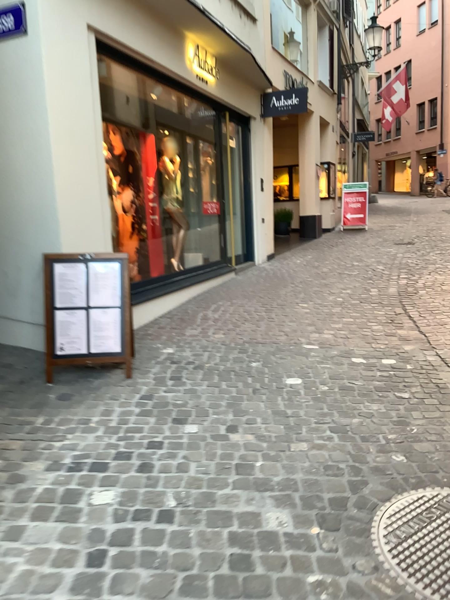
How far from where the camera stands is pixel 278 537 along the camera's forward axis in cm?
183

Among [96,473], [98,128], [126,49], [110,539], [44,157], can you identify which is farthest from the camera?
[126,49]

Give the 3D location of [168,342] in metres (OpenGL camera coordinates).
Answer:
(-0.46, -0.40, -4.14)

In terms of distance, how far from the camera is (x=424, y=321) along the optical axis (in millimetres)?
4559

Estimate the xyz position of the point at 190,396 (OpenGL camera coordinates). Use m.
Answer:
(-0.21, -0.63, -3.06)

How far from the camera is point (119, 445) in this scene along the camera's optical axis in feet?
8.04

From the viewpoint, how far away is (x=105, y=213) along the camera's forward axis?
4082 millimetres

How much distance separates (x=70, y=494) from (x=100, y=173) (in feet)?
8.84

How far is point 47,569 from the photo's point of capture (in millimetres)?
1681

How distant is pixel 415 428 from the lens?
2.61 metres

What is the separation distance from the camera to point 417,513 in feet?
6.39

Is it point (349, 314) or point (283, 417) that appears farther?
point (349, 314)

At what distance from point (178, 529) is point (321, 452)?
32.9 inches

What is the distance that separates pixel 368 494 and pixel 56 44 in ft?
11.5

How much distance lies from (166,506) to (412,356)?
2.38 metres

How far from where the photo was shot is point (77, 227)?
3875mm

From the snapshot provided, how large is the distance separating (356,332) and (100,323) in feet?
7.09

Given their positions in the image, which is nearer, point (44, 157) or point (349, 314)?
point (44, 157)

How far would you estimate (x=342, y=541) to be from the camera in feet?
5.94

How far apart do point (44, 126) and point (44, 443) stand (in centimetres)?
221

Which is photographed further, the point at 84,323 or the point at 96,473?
the point at 84,323

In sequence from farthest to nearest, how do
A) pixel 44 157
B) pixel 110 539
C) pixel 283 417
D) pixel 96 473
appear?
pixel 44 157 → pixel 283 417 → pixel 96 473 → pixel 110 539

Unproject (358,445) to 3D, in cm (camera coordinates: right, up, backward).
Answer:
(66, -74, -245)
